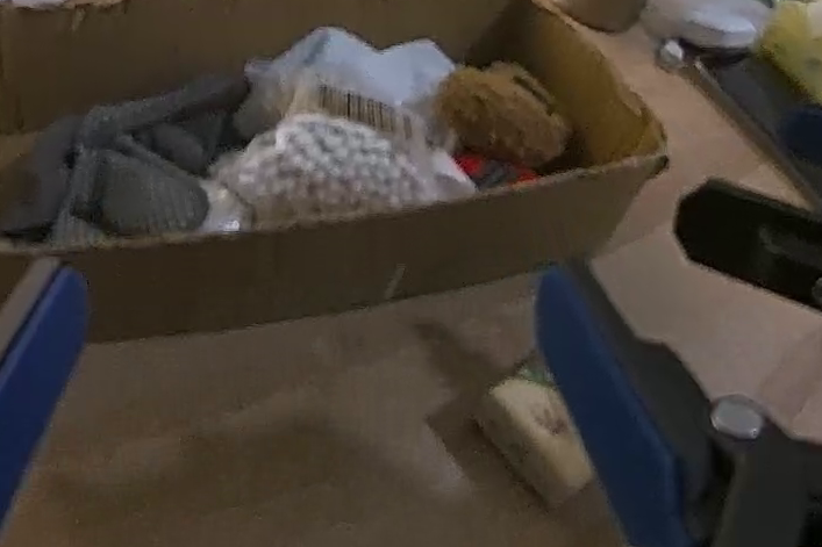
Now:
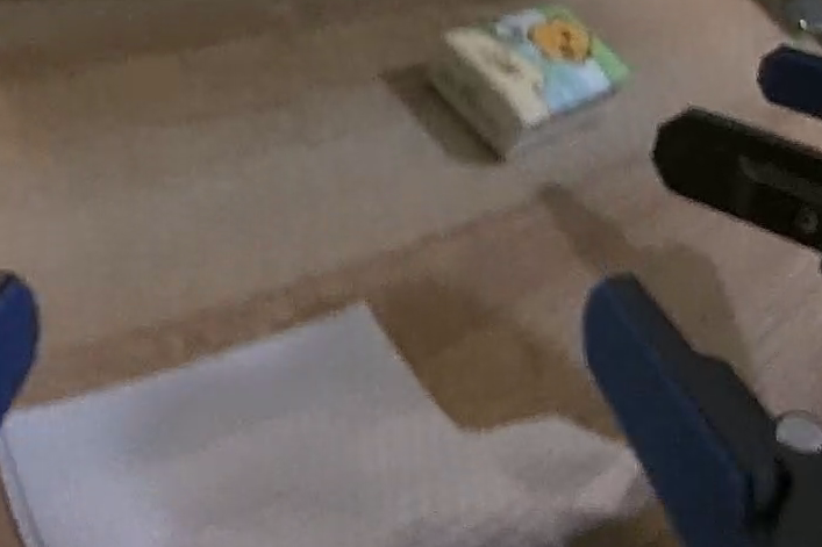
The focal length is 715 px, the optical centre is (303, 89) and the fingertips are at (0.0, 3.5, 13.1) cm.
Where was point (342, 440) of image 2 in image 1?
out of view
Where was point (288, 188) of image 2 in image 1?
out of view
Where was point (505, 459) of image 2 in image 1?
out of view
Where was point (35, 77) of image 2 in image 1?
[74, 459]
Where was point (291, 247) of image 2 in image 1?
out of view
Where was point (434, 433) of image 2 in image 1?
out of view
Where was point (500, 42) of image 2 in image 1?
[550, 392]
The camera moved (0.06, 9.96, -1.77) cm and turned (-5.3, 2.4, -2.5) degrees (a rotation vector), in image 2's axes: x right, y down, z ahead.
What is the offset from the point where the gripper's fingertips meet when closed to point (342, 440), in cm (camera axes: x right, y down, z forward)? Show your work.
Match in image 1: out of view, so can't triangulate
Depth by eye ≈ 14.5 cm
Right of the camera ≈ 0.9 cm
Down from the camera ≈ 7.8 cm
Offset = (right, down, depth) - fingertips = (0.9, 7.8, 14.5) - (0.0, 3.5, 13.1) = (0.9, 4.3, 1.4) cm
Between the fingers? no
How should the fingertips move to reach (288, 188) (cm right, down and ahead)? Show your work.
Match in image 1: out of view, so can't triangulate
Depth by eye ≈ 20.9 cm
Right of the camera = (x - centre x) · depth / focal length = (288 - 303) · 20.9 / 715 = -0.4 cm
Down from the camera = (y - centre y) · depth / focal length = (188 - 89) · 20.9 / 715 = 2.9 cm
Offset = (right, down, depth) - fingertips = (-0.4, 2.9, 20.9) - (0.0, 3.5, 13.1) = (-0.4, -0.6, 7.8) cm
Between the fingers? no
